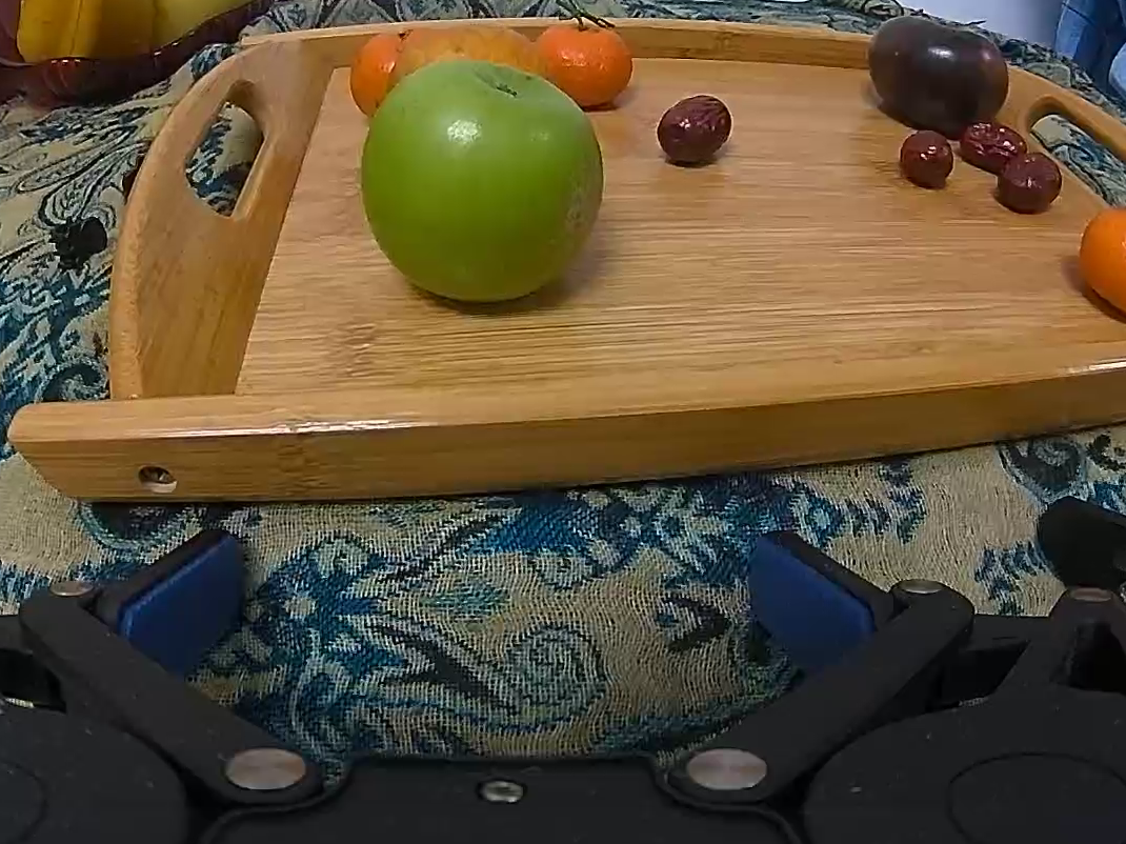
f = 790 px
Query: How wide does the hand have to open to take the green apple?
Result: A gripper closing on the green apple needs an opening of about 6 cm.
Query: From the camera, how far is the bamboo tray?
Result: Measured from the camera, the bamboo tray is 21 cm away.
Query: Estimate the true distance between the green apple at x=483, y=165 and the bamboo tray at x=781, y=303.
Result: A straight line from the green apple at x=483, y=165 to the bamboo tray at x=781, y=303 would be 9 cm long.
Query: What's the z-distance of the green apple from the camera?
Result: The camera is separated from the green apple by 17 cm.
